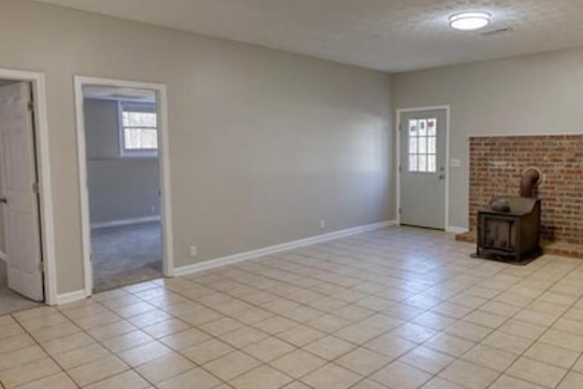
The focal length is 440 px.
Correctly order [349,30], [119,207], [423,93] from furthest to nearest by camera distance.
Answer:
[119,207]
[423,93]
[349,30]

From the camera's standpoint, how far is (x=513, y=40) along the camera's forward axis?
498 centimetres

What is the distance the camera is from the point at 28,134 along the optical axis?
428cm

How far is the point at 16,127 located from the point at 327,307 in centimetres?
338

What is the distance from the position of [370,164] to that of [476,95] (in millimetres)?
2036

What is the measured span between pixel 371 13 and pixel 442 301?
2.81 meters

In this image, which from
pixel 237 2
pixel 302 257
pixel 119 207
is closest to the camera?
pixel 237 2

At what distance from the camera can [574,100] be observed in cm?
531

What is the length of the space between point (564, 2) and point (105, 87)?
14.7 feet

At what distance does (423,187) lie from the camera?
7.31 metres

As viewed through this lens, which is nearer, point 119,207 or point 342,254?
point 342,254

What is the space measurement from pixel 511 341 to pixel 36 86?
452 centimetres

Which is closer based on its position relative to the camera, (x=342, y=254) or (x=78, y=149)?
(x=78, y=149)

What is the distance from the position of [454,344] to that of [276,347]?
1293mm

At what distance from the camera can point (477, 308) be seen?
3.69 meters

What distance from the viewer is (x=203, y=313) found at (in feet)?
13.1

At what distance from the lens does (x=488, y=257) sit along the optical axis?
5246 mm

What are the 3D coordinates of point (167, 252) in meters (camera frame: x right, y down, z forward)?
(-1.35, 0.64, 5.07)

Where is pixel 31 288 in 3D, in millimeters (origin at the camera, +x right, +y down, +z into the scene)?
(-2448, 884, 4545)

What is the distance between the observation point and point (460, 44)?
5.27 metres

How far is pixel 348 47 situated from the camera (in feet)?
18.4

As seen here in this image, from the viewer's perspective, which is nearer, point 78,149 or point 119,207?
point 78,149

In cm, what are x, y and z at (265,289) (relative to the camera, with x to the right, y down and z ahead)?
(-24, 96, 454)
